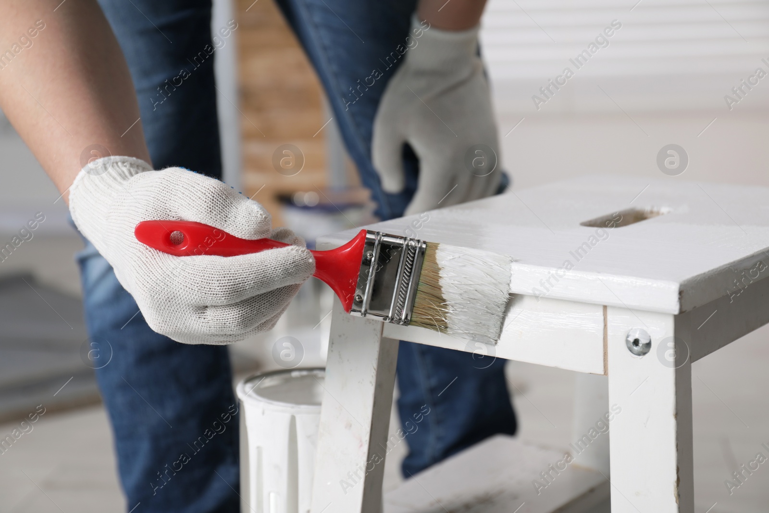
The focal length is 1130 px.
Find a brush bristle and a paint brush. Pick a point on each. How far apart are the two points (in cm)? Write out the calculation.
Brush bristle: at (463, 292), depth ≈ 63.7 cm
Paint brush: at (378, 276), depth ≈ 64.9 cm
Gap in the image plane ≈ 4.9 cm
Depth gap = 64.9 − 63.7 = 1.2 cm
Straight-line distance = √(gap in the image plane² + depth gap²) = √(4.9² + 1.2²) = 5.0 cm
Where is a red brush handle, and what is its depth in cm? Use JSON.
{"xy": [229, 243], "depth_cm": 63.8}
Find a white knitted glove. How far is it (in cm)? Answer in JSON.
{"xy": [198, 277], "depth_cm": 62.3}
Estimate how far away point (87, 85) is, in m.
0.716
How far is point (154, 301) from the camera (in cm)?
64.0
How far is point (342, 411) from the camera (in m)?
0.704
